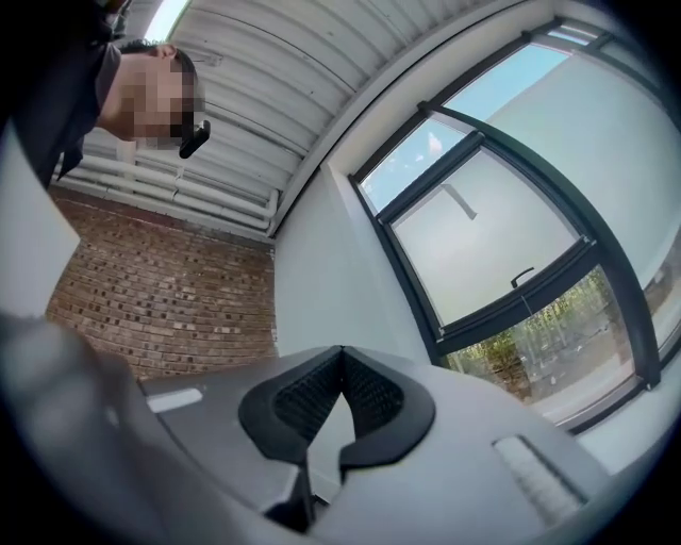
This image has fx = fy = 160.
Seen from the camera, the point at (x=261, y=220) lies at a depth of 58.8 inches.
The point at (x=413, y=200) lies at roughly 34.8 inches from the camera.
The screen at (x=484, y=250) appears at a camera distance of 23.9 inches.
